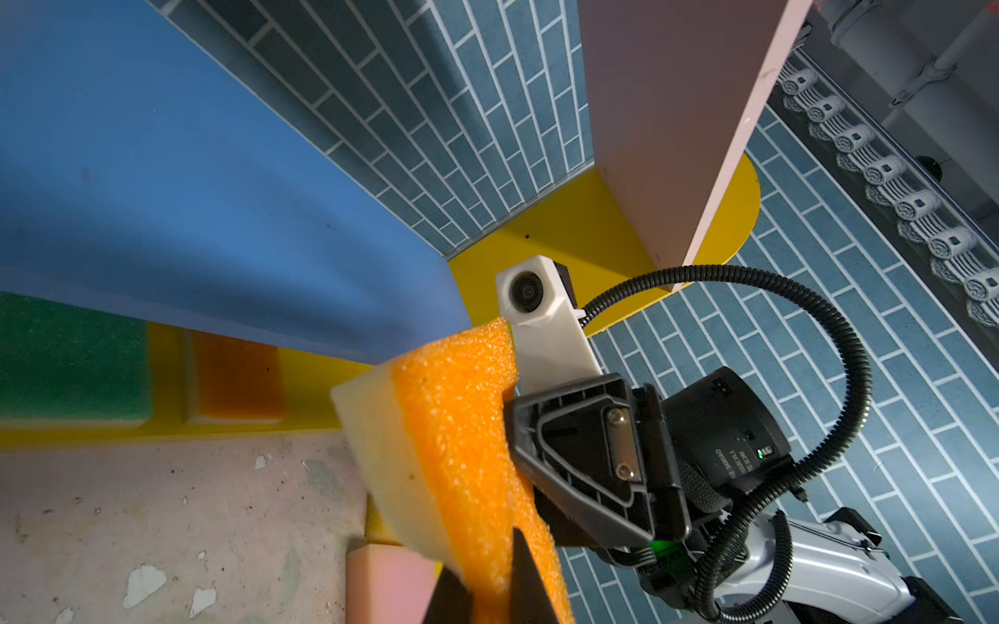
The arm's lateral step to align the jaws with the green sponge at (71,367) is 22.7 cm to the left.
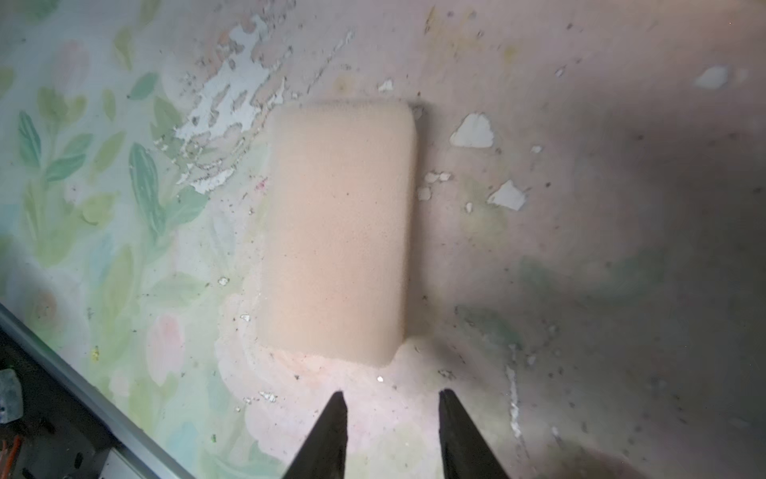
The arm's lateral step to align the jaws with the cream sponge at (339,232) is 2.3 cm to the left.
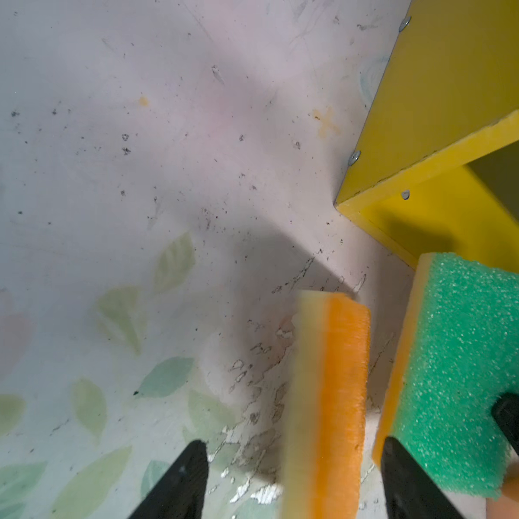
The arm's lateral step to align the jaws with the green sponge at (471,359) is 8.6 cm to the right.
